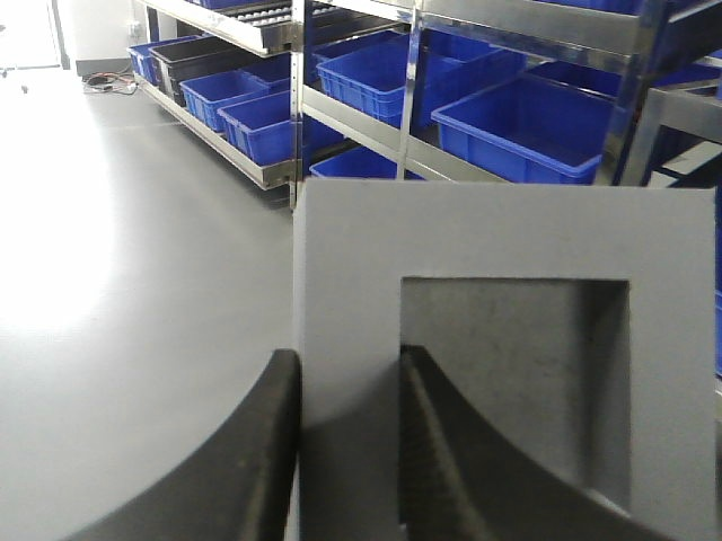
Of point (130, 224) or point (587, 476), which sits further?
point (130, 224)

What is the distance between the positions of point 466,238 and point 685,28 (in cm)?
121.5

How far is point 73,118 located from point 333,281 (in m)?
3.691

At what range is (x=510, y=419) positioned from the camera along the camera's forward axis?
0.418 ft

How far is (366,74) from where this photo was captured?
6.829 feet

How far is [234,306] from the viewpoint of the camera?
1819 mm

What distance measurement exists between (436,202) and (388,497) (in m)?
0.060

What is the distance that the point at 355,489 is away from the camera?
0.363 ft

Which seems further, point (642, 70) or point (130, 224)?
point (130, 224)

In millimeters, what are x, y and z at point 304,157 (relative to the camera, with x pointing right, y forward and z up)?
(-181, 2278, 364)

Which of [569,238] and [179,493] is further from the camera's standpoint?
[569,238]

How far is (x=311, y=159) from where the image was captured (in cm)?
231.7

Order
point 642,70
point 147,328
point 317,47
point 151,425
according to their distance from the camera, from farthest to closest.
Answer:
point 317,47 → point 147,328 → point 151,425 → point 642,70

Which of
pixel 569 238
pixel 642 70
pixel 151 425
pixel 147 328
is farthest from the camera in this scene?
pixel 147 328

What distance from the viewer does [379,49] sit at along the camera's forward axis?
6.810 ft

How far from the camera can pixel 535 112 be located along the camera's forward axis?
165.0 cm

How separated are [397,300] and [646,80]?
1.125 meters

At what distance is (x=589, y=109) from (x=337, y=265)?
1.578 metres

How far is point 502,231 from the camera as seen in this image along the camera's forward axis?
4.54 inches

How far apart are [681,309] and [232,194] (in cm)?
250.7

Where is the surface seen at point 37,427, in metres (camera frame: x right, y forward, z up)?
(-0.750, 1.356, -0.441)

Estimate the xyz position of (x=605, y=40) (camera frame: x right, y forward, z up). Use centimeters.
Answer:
(50.1, 109.3, 40.2)

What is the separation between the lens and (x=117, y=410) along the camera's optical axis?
141.3 cm
